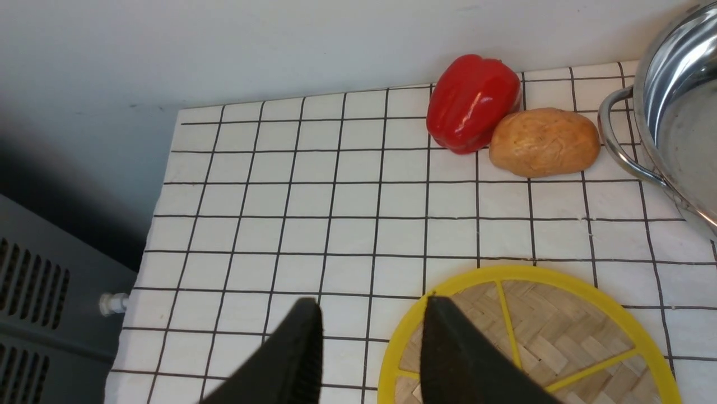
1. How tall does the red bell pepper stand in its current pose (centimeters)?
about 7.3 cm
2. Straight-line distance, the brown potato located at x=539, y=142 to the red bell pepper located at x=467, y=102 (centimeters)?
about 7.4 cm
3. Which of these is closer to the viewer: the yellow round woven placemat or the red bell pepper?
the yellow round woven placemat
